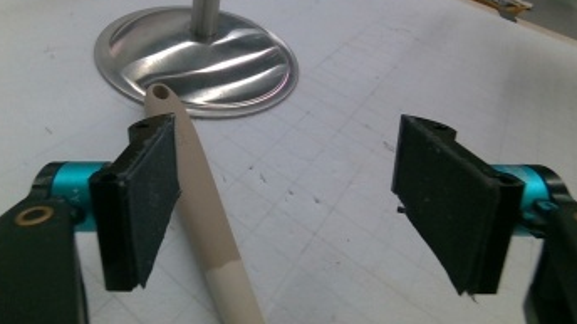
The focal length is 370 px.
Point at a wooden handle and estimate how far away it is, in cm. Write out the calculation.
Location: (200, 210)
Edge pixels: (180, 213), (218, 199)
Size in the image = √((218 - 180)² + (213 - 199)²) = 40 px
Physical size ≈ 1.8 cm
Distance from the camera = focal length · physical size / size in the image = 370 · 1.8 / 40 = 16.6 cm
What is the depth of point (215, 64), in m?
0.26
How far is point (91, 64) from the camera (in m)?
0.24
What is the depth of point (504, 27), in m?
0.45
